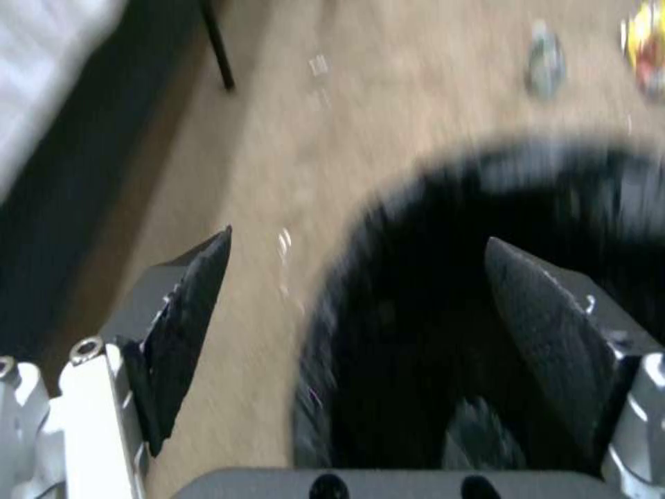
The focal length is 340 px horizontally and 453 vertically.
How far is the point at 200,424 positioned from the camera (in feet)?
1.524

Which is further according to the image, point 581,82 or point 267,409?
point 581,82

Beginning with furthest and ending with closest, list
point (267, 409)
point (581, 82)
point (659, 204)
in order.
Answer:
point (581, 82) > point (267, 409) > point (659, 204)

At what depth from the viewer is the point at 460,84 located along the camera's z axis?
752 mm

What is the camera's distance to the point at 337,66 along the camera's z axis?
32.68 inches

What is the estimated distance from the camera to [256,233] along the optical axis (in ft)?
2.008

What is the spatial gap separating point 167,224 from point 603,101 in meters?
0.882

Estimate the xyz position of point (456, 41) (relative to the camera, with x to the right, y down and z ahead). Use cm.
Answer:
(31.0, -38.1, 83.0)

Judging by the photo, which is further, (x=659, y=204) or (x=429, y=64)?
(x=429, y=64)

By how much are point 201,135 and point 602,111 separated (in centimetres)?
83.5

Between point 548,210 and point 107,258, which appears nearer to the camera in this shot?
point 548,210

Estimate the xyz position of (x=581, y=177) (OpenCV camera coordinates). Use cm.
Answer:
(16.2, -3.4, 21.7)

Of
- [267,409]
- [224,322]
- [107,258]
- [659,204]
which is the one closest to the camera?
[659,204]

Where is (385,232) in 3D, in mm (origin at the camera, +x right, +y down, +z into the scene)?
(38, -8, 232)

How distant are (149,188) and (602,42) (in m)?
1.030

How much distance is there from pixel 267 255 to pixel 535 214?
0.435m

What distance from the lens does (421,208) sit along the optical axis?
23.6cm

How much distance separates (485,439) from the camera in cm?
38.5

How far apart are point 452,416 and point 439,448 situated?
1.24 inches

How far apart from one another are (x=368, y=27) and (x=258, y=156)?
0.437 meters

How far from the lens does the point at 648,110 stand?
2.148 feet

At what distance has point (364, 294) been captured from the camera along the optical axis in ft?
0.766

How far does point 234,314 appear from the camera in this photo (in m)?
0.540
